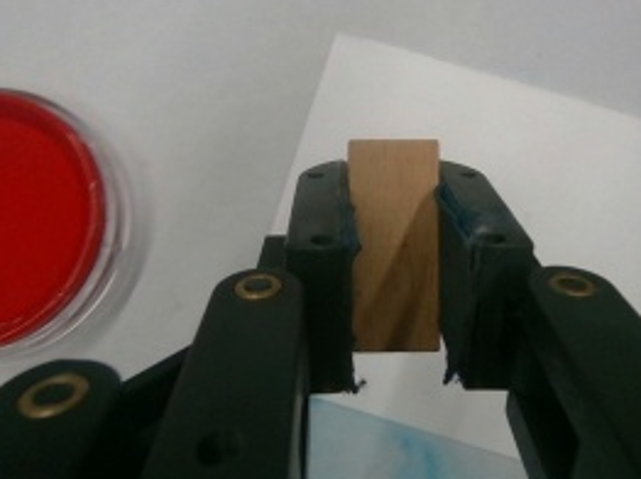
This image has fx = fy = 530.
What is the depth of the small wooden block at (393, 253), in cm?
10.3
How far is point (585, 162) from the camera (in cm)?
16.5
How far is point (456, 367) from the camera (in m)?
0.09
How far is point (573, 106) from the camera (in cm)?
16.8
